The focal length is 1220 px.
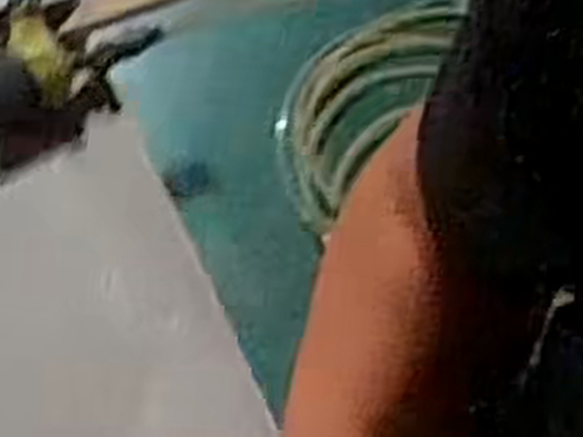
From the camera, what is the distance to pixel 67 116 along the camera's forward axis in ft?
2.503

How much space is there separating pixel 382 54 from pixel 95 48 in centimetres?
18.1

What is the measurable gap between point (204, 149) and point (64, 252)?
11.1cm

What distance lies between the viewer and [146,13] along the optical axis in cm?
78.5

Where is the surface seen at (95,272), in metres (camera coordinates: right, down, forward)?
(-0.119, 0.033, 0.731)

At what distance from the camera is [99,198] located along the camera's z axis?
2.490ft

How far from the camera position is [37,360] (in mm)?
687

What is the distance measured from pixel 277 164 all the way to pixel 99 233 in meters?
0.119

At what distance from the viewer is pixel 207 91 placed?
77.7cm

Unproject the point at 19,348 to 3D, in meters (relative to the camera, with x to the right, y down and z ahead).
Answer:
(-0.157, 0.076, 0.692)

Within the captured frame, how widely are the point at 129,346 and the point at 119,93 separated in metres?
0.173

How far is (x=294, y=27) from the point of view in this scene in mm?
795

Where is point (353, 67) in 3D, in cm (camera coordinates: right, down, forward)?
(3.8, -9.5, 77.8)

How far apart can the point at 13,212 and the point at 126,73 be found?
0.116 m

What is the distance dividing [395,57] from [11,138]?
0.244 meters

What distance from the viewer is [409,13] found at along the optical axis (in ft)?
2.544

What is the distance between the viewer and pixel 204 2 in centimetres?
79.3

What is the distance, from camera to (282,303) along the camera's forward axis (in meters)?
0.726
